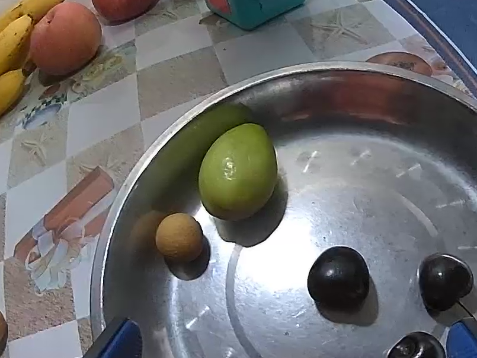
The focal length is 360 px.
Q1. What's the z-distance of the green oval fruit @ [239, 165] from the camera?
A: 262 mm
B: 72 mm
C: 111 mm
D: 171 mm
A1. D

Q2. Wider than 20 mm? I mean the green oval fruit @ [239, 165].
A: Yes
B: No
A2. A

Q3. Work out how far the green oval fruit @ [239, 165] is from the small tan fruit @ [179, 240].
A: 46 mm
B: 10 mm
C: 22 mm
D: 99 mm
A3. A

